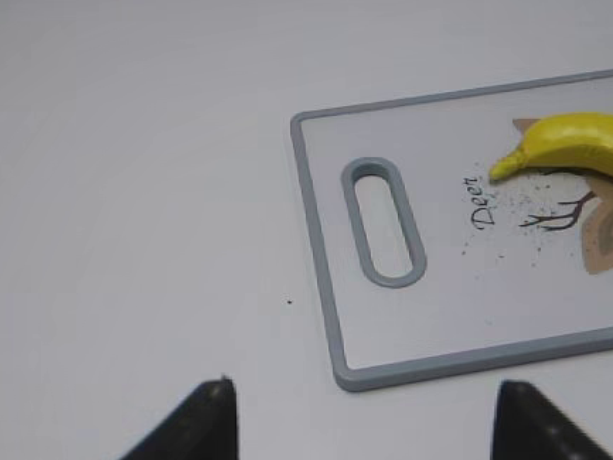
What's the depth of the surface at (36, 336) in this frame? Answer: about 39.1 cm
Distance of the surface at (442, 58) from the lens? Answer: about 52.3 cm
If you measured from the camera, would the surface at (174, 149) or the surface at (370, 324) be closer? Answer: the surface at (370, 324)
Estimate the true distance between the surface at (3, 433) and the surface at (442, 58). Answer: about 38.0 cm
Is the surface at (3, 433) nearer than 28 cm to the camera or not? Answer: no
Next, the distance between the surface at (36, 336) and the surface at (258, 255). Answer: about 12.8 cm
